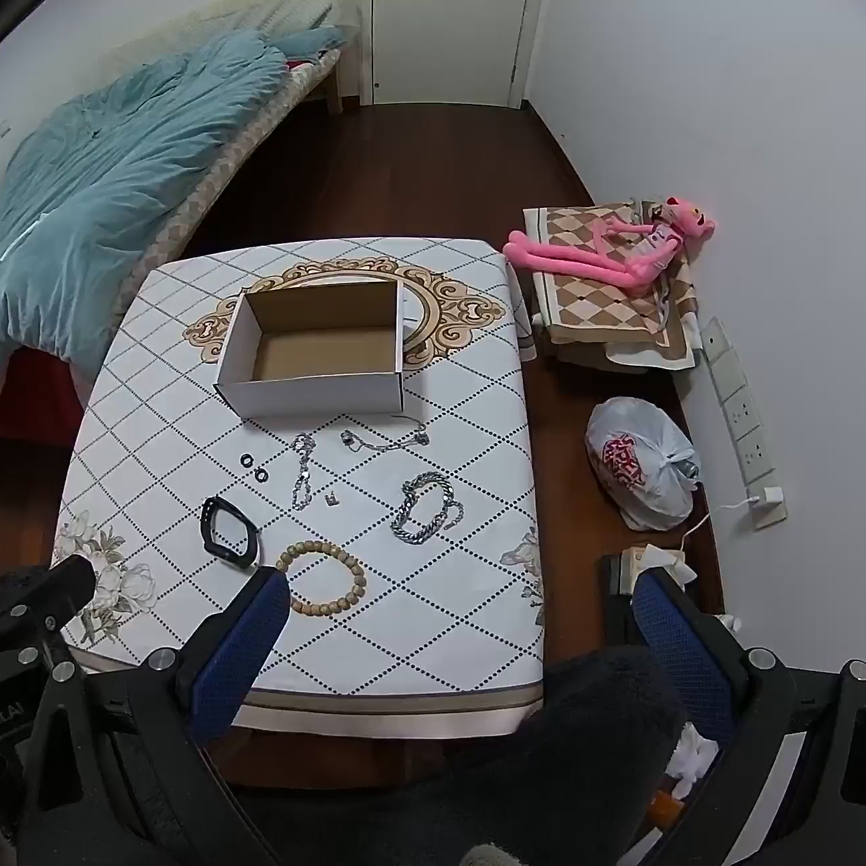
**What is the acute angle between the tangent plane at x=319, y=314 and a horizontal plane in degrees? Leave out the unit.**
86

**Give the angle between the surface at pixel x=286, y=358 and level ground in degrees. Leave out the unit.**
1

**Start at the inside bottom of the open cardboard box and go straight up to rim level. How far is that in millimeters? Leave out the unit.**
69

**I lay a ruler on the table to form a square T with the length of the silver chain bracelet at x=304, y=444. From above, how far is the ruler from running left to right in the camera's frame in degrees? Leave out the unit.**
3

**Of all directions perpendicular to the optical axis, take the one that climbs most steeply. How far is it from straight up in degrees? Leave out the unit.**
64

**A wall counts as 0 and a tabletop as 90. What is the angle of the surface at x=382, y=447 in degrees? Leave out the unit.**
90

